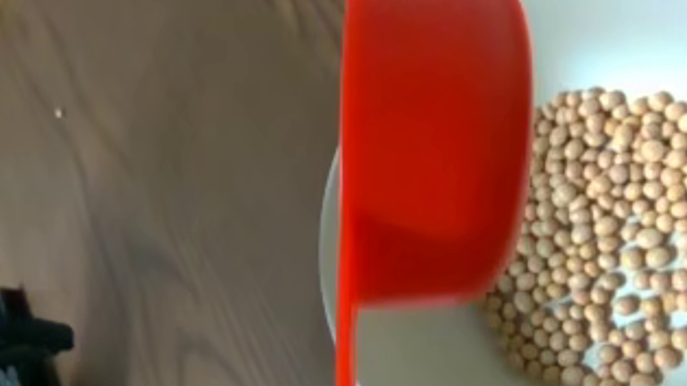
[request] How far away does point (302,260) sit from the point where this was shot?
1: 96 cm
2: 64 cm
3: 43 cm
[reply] 3
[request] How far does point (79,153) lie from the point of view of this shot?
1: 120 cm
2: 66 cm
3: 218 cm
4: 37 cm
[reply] 2
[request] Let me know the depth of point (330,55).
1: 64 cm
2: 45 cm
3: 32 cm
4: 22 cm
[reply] 2
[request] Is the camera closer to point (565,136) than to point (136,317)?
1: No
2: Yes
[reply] 2
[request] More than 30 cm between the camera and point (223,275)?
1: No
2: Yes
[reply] 2
